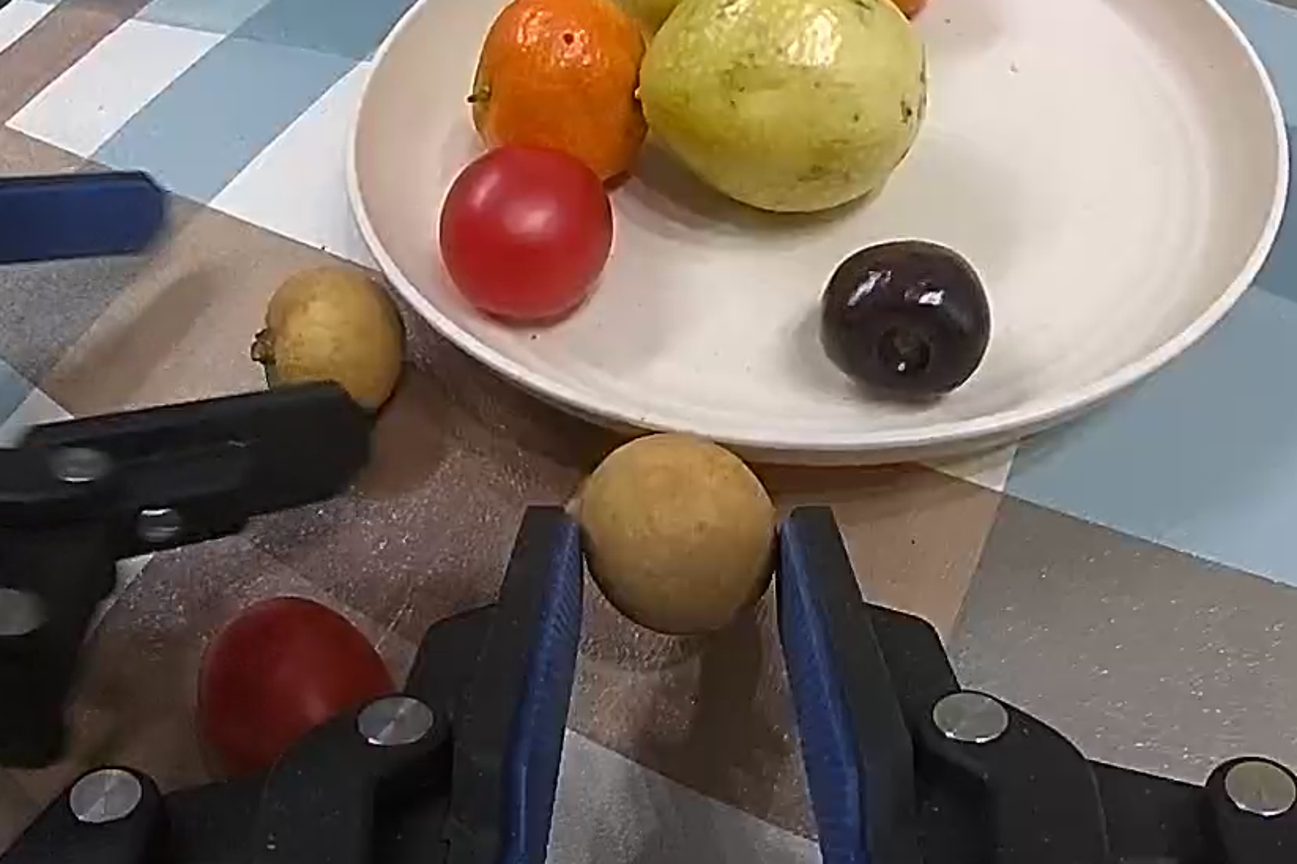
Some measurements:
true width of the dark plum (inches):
1
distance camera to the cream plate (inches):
9
